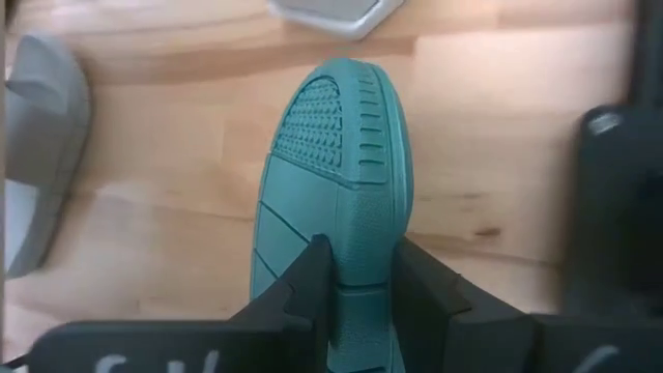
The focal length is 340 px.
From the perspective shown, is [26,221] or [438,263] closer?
[438,263]

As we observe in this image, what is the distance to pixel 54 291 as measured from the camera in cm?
35.7

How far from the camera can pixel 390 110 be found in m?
0.11

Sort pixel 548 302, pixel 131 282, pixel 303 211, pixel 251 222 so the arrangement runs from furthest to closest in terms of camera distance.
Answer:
pixel 131 282, pixel 251 222, pixel 548 302, pixel 303 211

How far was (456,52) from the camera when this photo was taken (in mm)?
225

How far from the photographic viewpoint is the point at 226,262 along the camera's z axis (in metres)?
0.28

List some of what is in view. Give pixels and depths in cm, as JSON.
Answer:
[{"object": "treaded sole", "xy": [312, 136], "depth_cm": 13.2}]

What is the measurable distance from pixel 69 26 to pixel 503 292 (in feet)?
1.57

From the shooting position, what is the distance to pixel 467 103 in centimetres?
22.2

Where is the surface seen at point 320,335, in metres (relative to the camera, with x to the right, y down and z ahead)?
(-0.002, 0.031, 0.070)

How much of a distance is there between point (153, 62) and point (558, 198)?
1.148ft

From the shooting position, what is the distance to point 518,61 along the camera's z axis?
0.21 metres

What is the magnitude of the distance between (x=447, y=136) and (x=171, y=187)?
0.24m

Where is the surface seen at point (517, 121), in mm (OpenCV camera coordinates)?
(120, -42, 212)

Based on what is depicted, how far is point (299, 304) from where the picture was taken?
0.06 metres

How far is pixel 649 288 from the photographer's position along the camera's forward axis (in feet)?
0.54

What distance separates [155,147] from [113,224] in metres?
0.09

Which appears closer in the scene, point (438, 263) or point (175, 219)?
point (438, 263)
